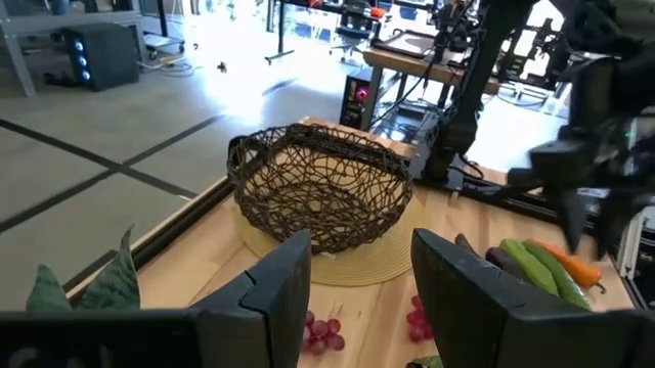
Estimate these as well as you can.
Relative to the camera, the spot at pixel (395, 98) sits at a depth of 315.4 cm.
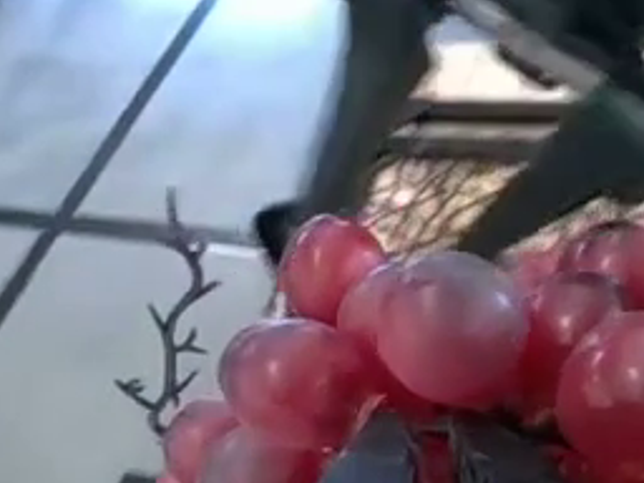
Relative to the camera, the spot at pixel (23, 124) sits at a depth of 277.7 cm.
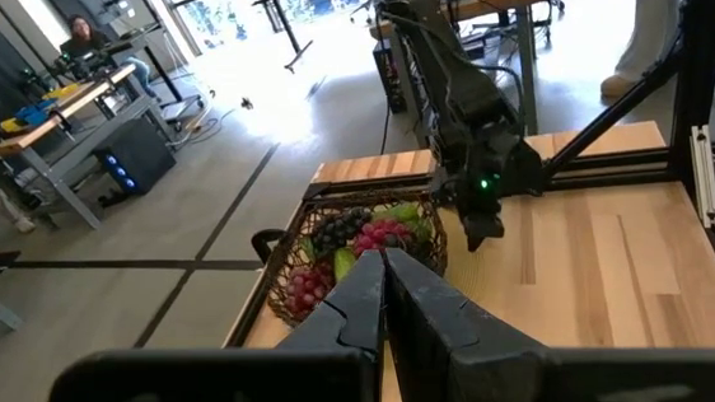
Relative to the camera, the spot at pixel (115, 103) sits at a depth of 364.6 cm.
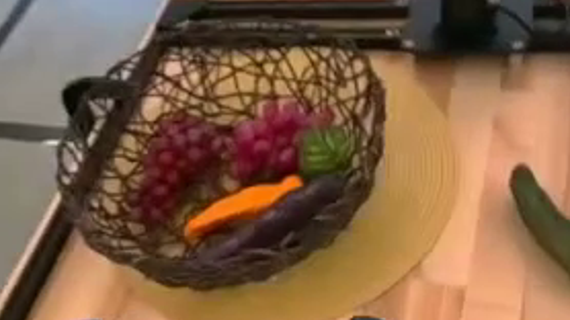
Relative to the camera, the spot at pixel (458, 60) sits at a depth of 77.9 cm.
